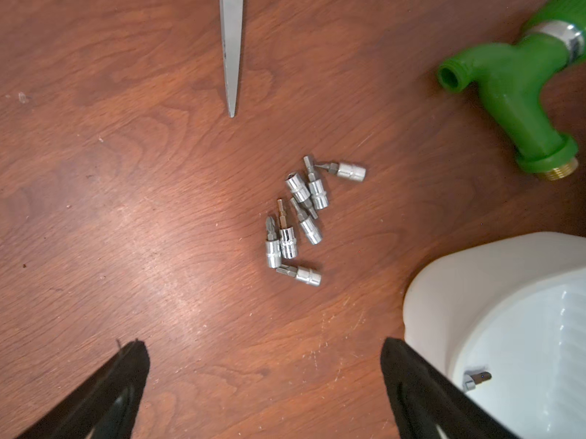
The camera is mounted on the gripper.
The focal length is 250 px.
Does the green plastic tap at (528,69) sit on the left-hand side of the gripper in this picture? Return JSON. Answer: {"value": false}
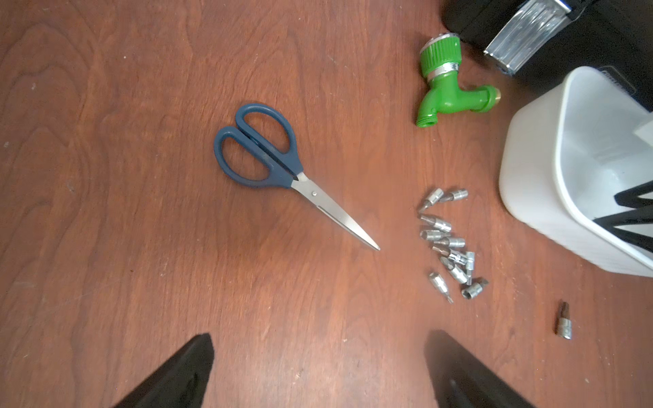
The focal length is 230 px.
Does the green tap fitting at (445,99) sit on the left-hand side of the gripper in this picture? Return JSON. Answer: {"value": false}
